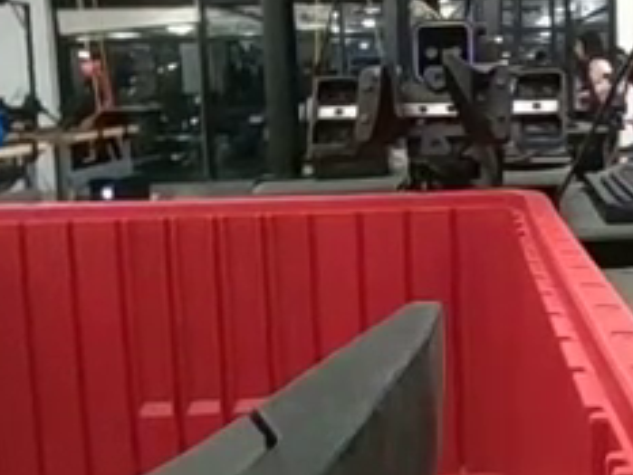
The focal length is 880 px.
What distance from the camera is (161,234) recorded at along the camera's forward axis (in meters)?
0.640

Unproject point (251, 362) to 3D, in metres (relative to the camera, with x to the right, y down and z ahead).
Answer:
(-0.040, 0.085, 0.637)

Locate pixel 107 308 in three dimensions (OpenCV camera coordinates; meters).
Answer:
(-0.135, 0.046, 0.650)

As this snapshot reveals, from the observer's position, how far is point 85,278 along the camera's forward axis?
650 mm

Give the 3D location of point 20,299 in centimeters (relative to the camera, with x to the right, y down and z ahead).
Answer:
(-19.1, 4.0, 65.8)

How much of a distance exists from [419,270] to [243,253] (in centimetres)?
12.0

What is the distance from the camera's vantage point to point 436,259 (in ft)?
1.985

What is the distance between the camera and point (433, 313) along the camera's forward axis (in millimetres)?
101

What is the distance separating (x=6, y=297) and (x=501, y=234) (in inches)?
13.20

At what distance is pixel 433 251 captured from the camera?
1.985ft

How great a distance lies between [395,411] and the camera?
8.4 cm

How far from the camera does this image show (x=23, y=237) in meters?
0.654

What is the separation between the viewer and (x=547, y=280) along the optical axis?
39.5 cm

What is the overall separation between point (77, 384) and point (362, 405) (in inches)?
23.85

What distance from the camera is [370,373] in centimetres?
8.5
